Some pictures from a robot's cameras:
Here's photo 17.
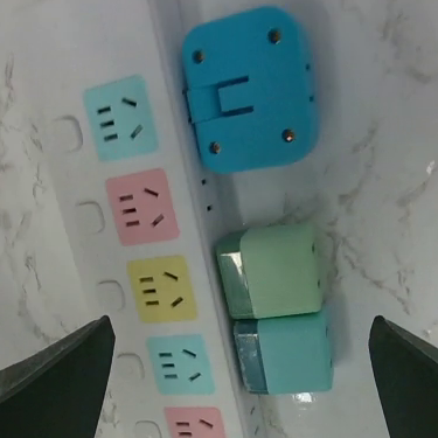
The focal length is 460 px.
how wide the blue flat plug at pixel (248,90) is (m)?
That'd be about 0.057 m.
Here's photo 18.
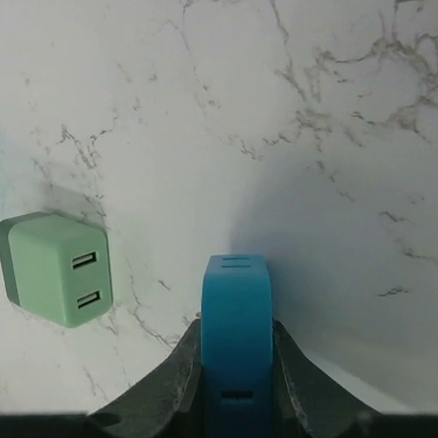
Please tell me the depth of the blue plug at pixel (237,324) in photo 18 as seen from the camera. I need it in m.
It's 0.109 m away.
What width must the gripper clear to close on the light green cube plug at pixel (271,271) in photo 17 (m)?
Roughly 0.050 m.
